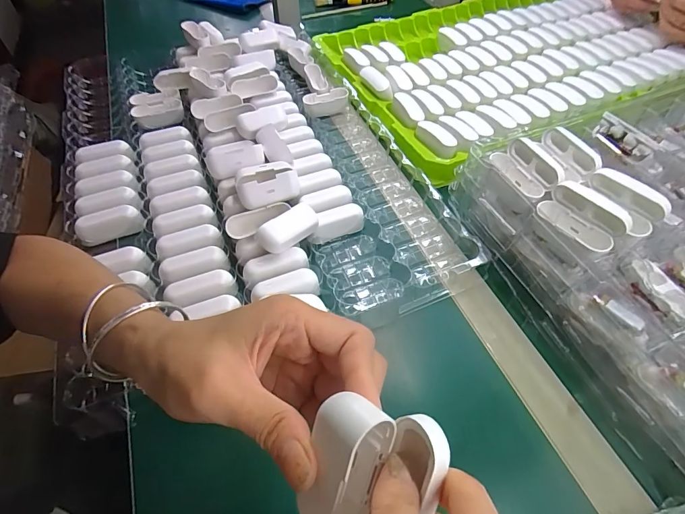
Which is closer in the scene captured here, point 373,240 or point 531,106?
point 373,240

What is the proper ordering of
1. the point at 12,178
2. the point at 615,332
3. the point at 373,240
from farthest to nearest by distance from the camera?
1. the point at 12,178
2. the point at 373,240
3. the point at 615,332

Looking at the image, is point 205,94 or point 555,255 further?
point 205,94

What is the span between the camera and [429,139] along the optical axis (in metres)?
0.476

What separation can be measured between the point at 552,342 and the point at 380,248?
0.185 meters

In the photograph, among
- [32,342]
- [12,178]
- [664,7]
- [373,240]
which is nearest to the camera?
[373,240]

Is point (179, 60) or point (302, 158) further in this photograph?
point (179, 60)

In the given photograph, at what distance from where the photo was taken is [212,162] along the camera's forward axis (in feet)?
1.440

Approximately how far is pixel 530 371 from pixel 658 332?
0.097 metres

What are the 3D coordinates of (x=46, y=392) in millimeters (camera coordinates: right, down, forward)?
(-548, 250, 708)

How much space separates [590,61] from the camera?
572 millimetres

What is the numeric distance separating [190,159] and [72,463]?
0.410 m

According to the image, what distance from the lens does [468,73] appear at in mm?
575

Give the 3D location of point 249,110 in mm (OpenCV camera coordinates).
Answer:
(-115, -183, 477)

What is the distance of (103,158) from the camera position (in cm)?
46.1

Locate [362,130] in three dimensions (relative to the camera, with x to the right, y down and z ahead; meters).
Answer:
(0.027, -0.174, 0.527)

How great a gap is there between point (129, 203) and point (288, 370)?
31.9cm

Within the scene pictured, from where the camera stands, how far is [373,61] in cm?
58.9

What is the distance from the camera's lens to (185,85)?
1.779 ft

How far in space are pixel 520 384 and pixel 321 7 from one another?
81.6 centimetres

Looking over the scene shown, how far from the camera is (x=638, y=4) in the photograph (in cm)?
62.6

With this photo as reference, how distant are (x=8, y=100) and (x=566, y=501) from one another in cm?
141.9

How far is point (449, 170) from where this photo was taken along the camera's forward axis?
1.516ft
